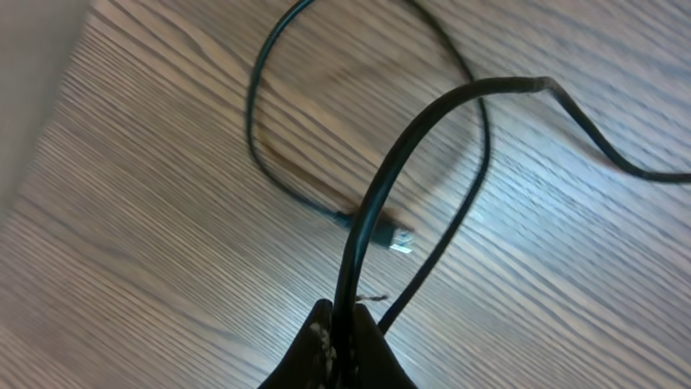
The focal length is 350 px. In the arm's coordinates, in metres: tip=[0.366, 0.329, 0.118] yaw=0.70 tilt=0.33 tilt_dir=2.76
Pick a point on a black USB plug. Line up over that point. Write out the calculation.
Black USB plug: pixel (392, 237)
Going straight down, the gripper lands at: (376, 217)
Gap right in the image ≈ 0.011 m
Gap up in the image ≈ -0.010 m
Image right, in the arm's axes = (cos(yaw), sin(yaw)) = (cos(0.70), sin(0.70)) = (0.765, 0.644)
Image up, in the arm's axes = (-sin(yaw), cos(yaw)) = (-0.644, 0.765)
Move = gap right · image right + gap up · image up = 0.011 · (0.765, 0.644) + (-0.010) · (-0.644, 0.765) = (0.015, -0.001) m
Goal = tip + move = (0.366, 0.329) + (0.015, -0.001) = (0.381, 0.328) m
Distance to move = √(0.015² + (-0.001)²) = 0.015 m
Lined up before moving (within 0.02 m)? 0.015 < 0.02, so yes
